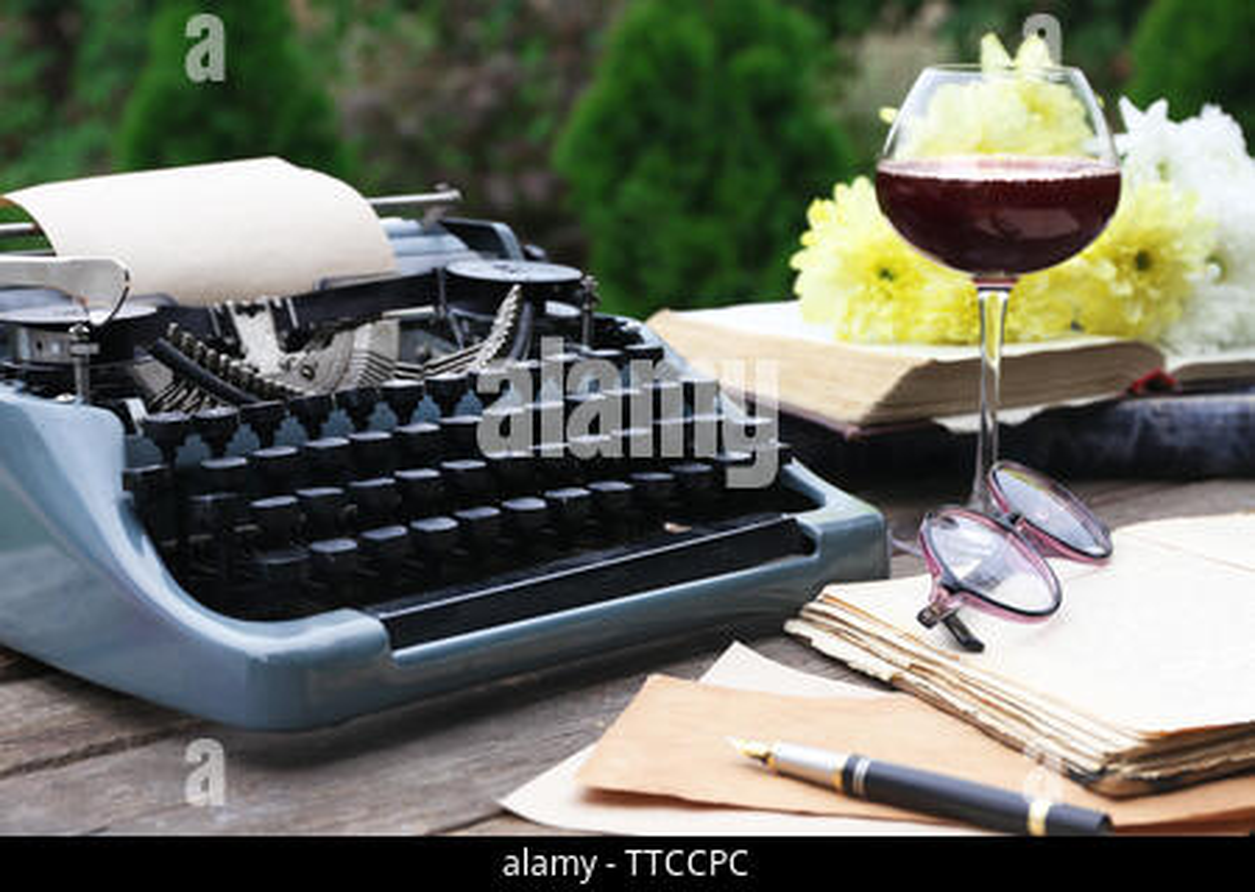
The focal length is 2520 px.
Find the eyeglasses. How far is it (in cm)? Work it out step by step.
Pixel: (1008, 550)
Opposite edges: (918, 614), (1083, 503)
Apparent size = √((1083 - 918)² + (614 - 503)²) = 199 px
Real size ≈ 7.0 cm
Depth = focal length × real size / apparent size = 2520 × 7.0 / 199 = 88.6 cm
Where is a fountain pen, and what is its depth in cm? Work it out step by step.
Pixel: (927, 793)
Opposite edges: (729, 740), (1108, 832)
Apparent size = √((1108 - 729)² + (832 - 740)²) = 390 px
Real size ≈ 11.7 cm
Depth = focal length × real size / apparent size = 2520 × 11.7 / 390 = 75.6 cm
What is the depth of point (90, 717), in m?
0.839
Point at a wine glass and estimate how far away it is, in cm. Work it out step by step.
Pixel: (999, 193)
Opposite edges: (977, 505), (1005, 71)
Apparent size = √((1005 - 977)² + (505 - 71)²) = 435 px
Real size ≈ 16.9 cm
Depth = focal length × real size / apparent size = 2520 × 16.9 / 435 = 97.9 cm
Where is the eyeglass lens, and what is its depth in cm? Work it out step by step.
Pixel: (991, 561)
Opposite edges: (930, 522), (1052, 603)
Apparent size = √((1052 - 930)² + (603 - 522)²) = 146 px
Real size ≈ 5.2 cm
Depth = focal length × real size / apparent size = 2520 × 5.2 / 146 = 89.8 cm
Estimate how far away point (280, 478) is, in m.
0.862
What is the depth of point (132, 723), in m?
0.833
